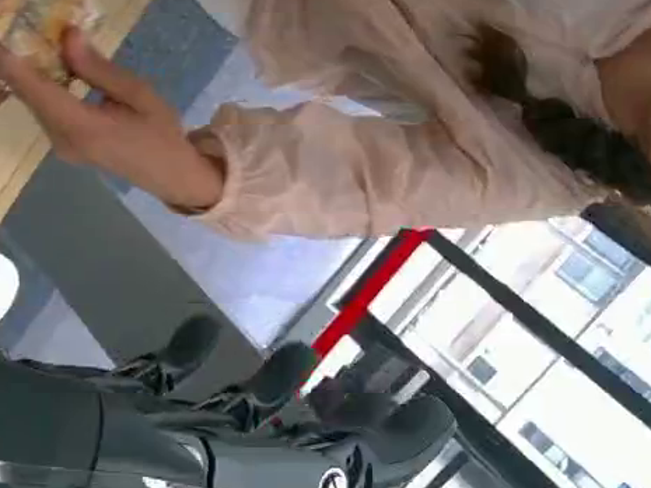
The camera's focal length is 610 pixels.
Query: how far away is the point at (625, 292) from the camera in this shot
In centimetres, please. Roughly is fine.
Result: 317
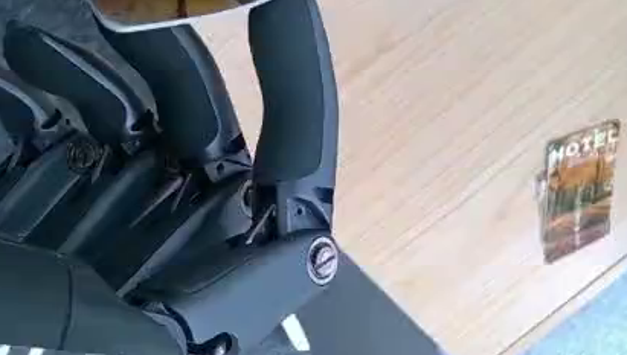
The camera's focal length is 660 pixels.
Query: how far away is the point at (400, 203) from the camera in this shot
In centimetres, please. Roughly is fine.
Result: 41
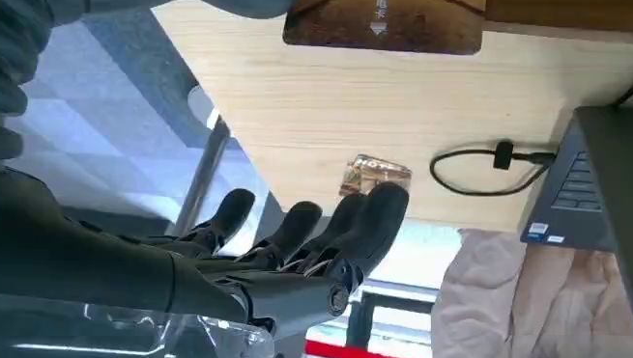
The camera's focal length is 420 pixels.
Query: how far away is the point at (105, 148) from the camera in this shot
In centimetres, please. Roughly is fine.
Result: 220
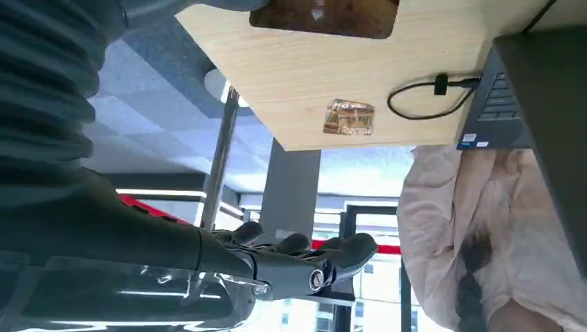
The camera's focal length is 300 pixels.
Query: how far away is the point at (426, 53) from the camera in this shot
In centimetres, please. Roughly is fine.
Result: 33
